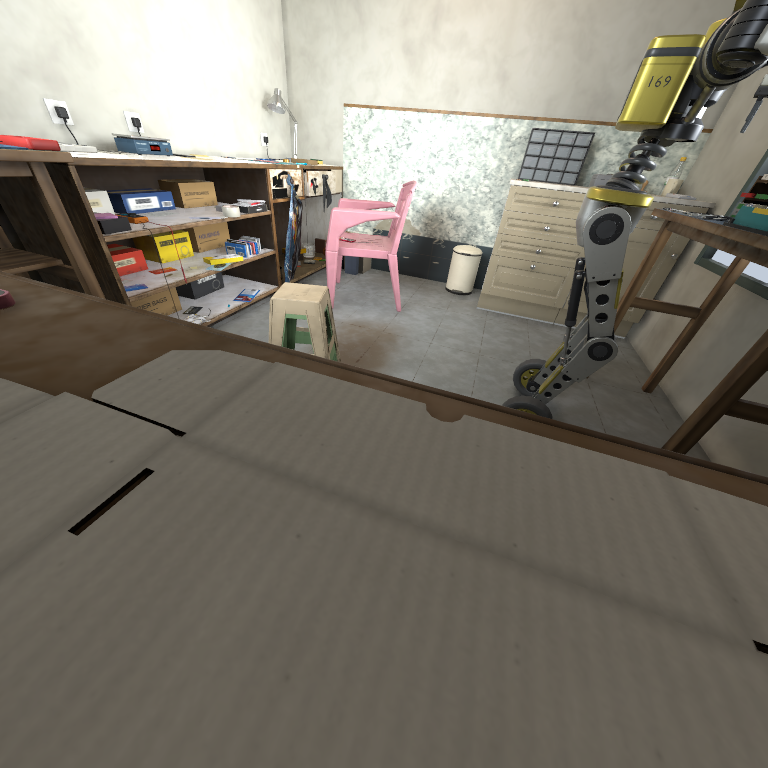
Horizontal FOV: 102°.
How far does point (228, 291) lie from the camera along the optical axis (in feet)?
7.256

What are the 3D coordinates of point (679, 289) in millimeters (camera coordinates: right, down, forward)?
(1794, -574, 1881)

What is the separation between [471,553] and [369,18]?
343.1cm

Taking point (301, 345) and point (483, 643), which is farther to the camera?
point (301, 345)

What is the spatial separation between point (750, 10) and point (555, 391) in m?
0.968

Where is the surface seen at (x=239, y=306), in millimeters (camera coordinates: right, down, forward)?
(-946, -507, 2028)

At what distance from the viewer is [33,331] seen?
20.8 centimetres

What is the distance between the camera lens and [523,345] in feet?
6.857

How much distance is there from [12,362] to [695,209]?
2770 millimetres

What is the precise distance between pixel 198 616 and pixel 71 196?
1.701 metres

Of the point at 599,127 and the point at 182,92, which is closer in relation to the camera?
the point at 182,92

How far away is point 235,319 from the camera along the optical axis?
2.028m

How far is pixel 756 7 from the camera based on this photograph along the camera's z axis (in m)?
0.573

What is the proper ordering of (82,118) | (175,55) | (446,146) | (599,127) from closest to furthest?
(82,118) < (175,55) < (599,127) < (446,146)

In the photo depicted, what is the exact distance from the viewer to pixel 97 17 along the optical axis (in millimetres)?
1425

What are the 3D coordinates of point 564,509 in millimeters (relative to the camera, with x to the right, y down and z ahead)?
(75, 52, 129)

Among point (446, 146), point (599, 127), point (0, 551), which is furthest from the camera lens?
point (446, 146)

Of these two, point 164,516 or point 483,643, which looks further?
point 164,516

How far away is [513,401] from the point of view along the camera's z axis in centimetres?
126.2

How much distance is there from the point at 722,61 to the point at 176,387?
1152mm

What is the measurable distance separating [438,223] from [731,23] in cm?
228.1

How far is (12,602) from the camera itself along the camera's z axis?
8.8cm

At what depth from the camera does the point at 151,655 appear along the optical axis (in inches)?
3.22
